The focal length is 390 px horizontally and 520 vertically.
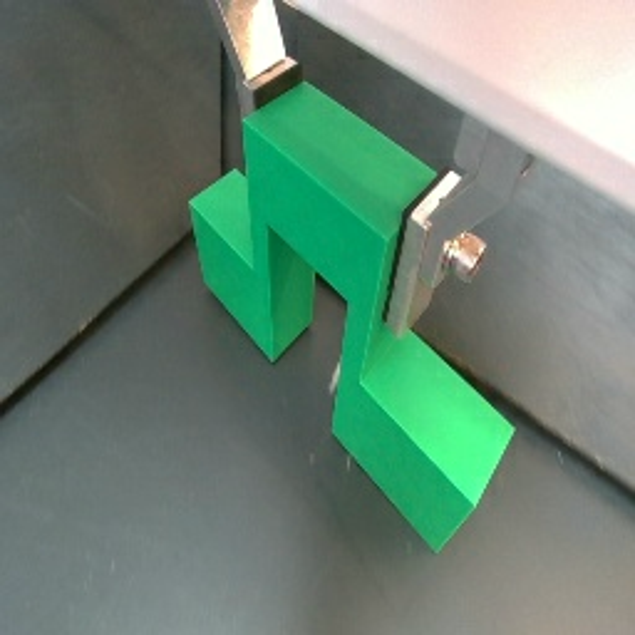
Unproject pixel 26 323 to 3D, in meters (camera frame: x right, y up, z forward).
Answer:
(-0.140, -0.001, 0.189)

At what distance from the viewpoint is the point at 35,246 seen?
0.631ft

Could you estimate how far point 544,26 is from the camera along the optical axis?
0.200ft

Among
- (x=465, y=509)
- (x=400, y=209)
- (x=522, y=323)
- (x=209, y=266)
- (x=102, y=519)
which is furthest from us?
(x=209, y=266)

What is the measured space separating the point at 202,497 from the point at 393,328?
0.102m

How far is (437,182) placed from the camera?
117 millimetres

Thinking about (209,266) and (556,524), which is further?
(209,266)

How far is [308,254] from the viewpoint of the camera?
147 millimetres

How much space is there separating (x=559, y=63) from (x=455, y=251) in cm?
5.3

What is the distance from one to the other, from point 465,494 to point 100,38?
0.820 feet

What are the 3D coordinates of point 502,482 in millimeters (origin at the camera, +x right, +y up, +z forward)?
(90, -57, 180)

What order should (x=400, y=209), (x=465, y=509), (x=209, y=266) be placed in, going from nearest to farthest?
(x=400, y=209)
(x=465, y=509)
(x=209, y=266)

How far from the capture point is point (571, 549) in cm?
16.6

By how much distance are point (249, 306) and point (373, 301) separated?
9.4cm

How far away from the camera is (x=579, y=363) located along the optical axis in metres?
0.177

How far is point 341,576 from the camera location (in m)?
0.158

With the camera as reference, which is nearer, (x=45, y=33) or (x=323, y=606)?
(x=323, y=606)

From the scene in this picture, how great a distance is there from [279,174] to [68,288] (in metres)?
0.133

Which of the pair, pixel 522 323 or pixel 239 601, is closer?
pixel 239 601

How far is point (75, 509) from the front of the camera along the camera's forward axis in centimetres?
16.7

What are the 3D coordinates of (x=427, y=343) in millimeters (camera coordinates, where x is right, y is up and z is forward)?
(63, -9, 206)

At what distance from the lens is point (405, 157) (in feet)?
0.438

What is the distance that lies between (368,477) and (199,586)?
0.261 ft
